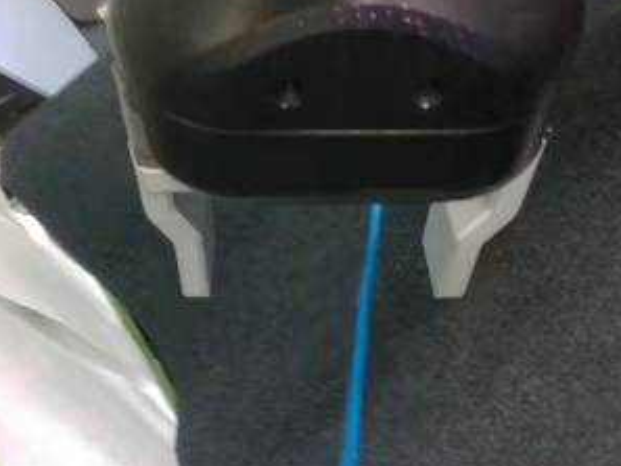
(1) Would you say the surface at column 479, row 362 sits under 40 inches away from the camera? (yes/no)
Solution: Yes.
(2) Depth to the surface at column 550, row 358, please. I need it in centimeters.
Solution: 61.0 centimeters.
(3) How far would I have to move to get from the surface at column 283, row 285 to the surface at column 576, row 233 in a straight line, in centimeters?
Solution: 34.1 centimeters.
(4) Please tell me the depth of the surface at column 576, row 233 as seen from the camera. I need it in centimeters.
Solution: 63.8 centimeters.
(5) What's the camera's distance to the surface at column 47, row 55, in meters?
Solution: 1.021 meters.
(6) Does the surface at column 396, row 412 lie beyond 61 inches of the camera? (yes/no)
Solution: No.
